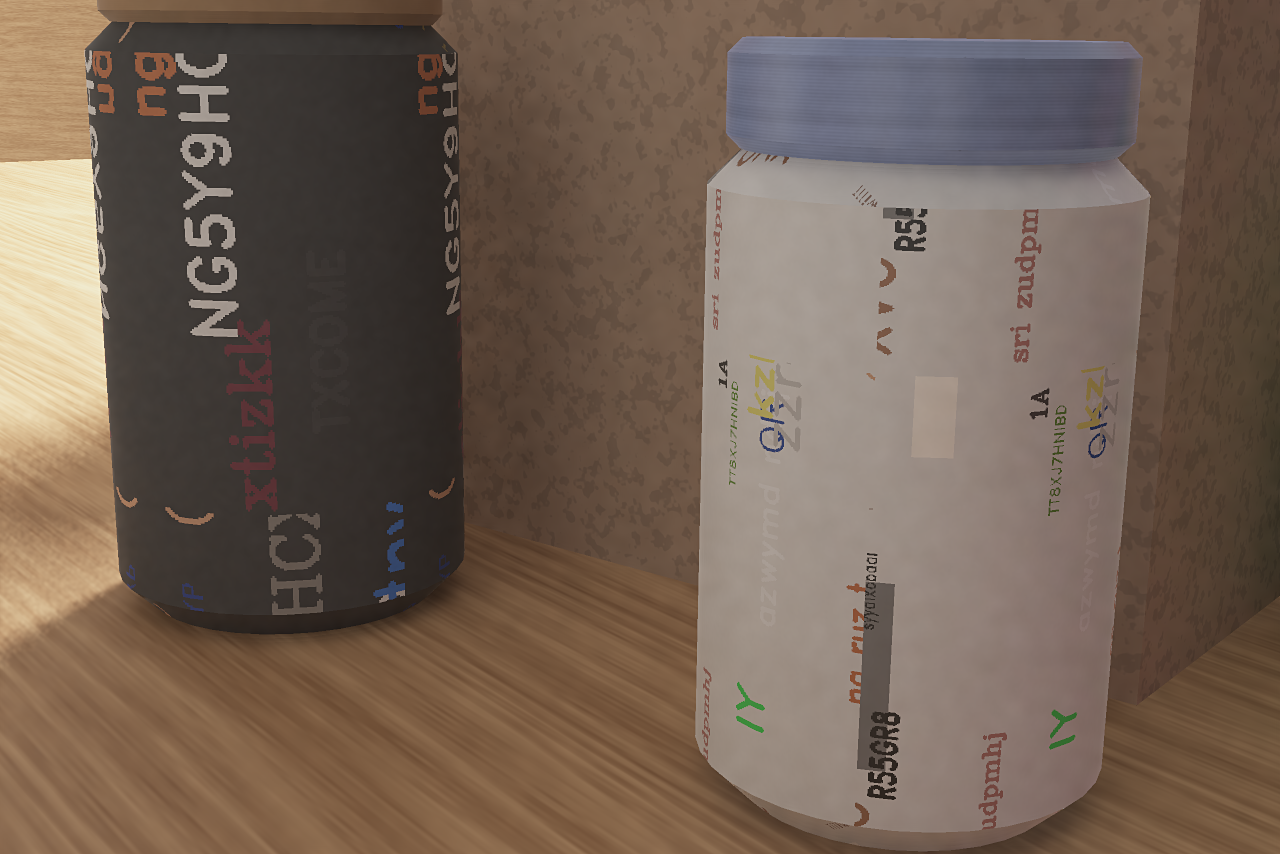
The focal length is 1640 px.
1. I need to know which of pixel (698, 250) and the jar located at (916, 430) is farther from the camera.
pixel (698, 250)
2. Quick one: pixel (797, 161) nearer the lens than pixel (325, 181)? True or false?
true
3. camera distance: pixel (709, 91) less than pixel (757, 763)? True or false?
false
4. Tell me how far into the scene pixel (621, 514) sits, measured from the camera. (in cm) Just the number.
34.4
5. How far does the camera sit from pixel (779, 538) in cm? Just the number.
21.9
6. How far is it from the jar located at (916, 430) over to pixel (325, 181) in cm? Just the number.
12.4
